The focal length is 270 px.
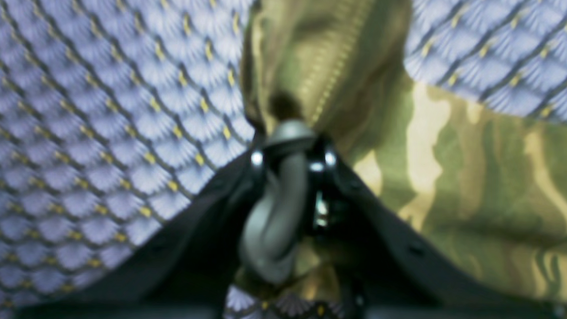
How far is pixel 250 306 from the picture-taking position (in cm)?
19.0

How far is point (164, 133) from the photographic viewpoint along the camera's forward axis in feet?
0.672

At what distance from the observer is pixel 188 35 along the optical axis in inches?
8.07

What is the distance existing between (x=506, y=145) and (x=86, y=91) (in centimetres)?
29.7

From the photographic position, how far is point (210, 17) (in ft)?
0.667

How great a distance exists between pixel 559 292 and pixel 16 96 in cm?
40.6

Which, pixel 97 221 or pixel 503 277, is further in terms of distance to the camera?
pixel 97 221

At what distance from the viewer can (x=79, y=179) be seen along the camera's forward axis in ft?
0.696

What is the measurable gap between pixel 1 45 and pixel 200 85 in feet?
0.607

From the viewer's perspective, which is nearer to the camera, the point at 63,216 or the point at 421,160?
the point at 421,160

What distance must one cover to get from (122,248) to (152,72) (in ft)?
0.440

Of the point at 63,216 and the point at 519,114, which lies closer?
the point at 519,114

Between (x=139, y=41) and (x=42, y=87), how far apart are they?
0.302 ft

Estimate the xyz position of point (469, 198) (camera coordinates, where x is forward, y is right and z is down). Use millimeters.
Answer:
(155, 107, 23)

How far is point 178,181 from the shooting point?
0.202m

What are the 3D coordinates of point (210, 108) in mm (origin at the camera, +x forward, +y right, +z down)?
(201, -53, -37)

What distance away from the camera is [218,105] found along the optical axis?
7.87 inches

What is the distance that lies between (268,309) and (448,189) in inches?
5.51

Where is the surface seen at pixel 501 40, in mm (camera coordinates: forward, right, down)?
(175, 142, -78)

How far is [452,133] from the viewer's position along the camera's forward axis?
0.537ft

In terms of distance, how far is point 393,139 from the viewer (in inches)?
6.53
